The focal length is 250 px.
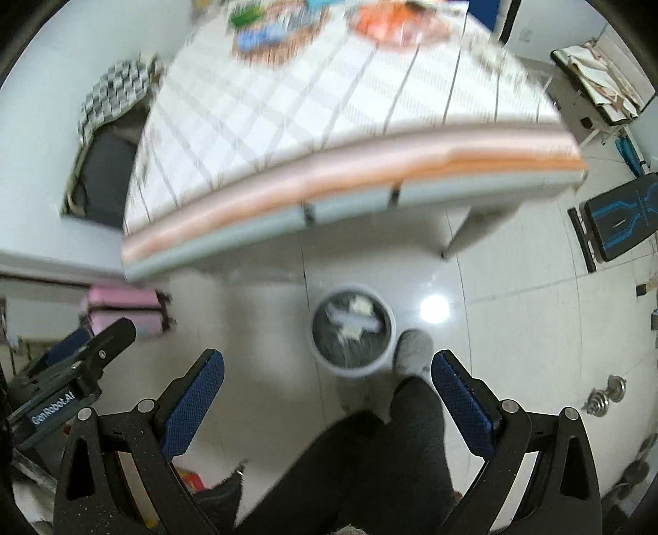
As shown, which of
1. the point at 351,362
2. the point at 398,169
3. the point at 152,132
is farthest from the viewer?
the point at 351,362

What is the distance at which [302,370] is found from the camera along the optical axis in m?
0.94

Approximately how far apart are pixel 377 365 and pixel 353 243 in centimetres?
47.1

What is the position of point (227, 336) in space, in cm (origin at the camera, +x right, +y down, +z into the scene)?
(-44.2, 25.3, 104.4)

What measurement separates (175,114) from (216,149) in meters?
0.19

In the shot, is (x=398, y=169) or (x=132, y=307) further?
(x=132, y=307)

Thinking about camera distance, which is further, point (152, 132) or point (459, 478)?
point (459, 478)

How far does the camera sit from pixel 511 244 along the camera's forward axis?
763mm

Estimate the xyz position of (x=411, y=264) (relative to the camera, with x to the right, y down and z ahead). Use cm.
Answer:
(29.9, -5.1, 86.4)

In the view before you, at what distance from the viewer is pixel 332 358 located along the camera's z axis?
28.01 inches

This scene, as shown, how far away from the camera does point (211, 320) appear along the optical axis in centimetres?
107.5

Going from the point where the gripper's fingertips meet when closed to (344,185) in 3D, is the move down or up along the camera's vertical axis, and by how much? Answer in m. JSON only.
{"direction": "up", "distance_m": 0.123}

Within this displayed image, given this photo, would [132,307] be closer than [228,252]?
No

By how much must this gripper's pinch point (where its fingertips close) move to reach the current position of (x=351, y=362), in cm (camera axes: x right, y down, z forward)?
(6.9, 20.6, 58.2)

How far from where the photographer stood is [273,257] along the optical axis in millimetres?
1015

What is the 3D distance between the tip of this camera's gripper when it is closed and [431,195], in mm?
166

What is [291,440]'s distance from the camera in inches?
36.34

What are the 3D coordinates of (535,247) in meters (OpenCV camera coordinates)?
(0.805, -0.124, 0.730)

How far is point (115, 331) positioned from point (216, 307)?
3.374 feet

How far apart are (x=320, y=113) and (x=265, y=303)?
0.85 metres

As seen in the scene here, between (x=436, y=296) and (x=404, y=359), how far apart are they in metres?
0.25

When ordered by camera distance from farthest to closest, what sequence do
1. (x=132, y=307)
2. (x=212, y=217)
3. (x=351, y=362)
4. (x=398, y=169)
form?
(x=132, y=307) > (x=351, y=362) > (x=212, y=217) > (x=398, y=169)

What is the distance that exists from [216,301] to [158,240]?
2.775 ft

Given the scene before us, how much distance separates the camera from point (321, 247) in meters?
0.96

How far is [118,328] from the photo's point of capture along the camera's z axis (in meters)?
0.12

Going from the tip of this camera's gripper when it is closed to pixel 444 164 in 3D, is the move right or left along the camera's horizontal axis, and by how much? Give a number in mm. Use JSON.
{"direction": "right", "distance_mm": 108}

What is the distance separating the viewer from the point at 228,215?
0.842 feet
